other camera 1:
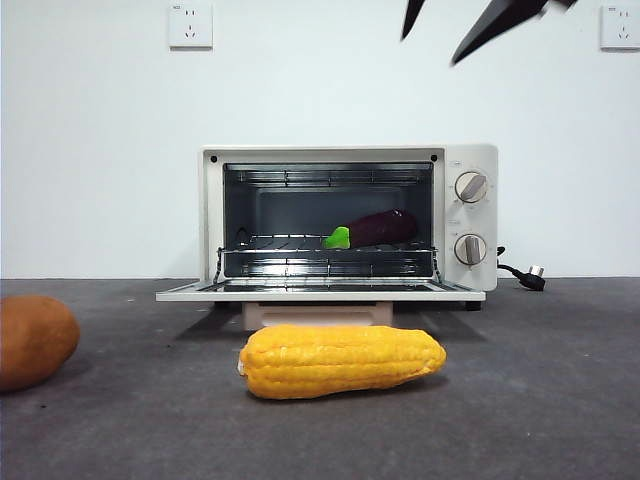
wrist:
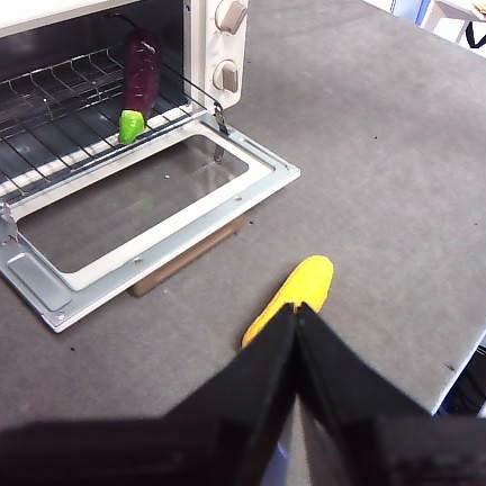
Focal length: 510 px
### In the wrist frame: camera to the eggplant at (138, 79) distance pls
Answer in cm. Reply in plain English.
Somewhere near 54.2 centimetres.

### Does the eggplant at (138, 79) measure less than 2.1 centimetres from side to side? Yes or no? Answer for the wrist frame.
No

